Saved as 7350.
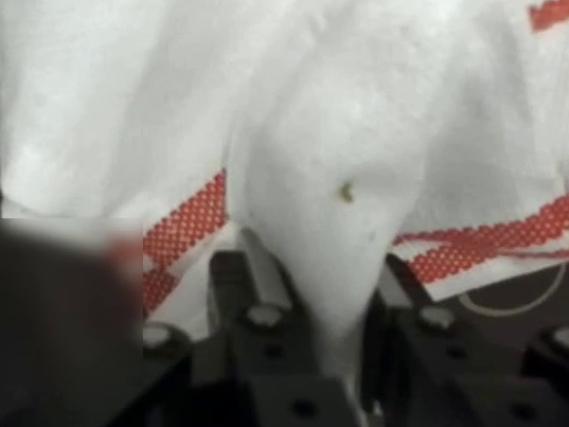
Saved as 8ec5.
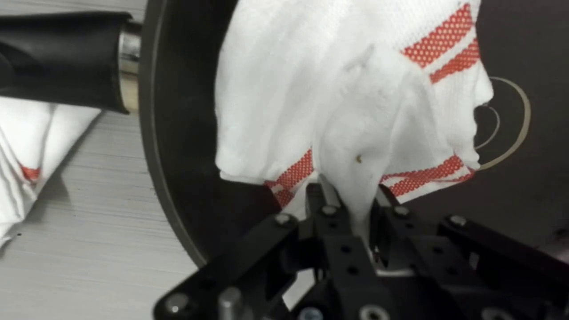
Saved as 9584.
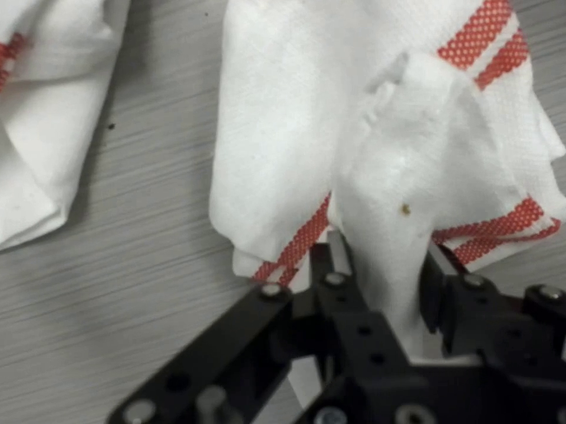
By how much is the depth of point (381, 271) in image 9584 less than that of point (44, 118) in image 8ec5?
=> 4.6 cm
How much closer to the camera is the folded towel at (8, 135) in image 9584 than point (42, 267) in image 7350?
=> 4.1 cm
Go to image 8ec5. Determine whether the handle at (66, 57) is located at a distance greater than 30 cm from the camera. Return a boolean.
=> false
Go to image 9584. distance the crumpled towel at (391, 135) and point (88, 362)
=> 18.0 cm
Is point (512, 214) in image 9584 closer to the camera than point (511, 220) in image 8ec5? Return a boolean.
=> true
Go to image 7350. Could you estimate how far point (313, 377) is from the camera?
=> 10.9 cm
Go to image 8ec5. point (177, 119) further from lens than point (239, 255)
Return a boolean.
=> true
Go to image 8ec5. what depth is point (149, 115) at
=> 13.5 cm
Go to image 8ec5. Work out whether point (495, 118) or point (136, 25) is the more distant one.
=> point (495, 118)
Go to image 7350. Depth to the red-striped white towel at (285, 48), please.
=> 14.3 cm
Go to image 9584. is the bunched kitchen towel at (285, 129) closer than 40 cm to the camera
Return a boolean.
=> true
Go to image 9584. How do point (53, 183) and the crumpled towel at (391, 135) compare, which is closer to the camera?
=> the crumpled towel at (391, 135)
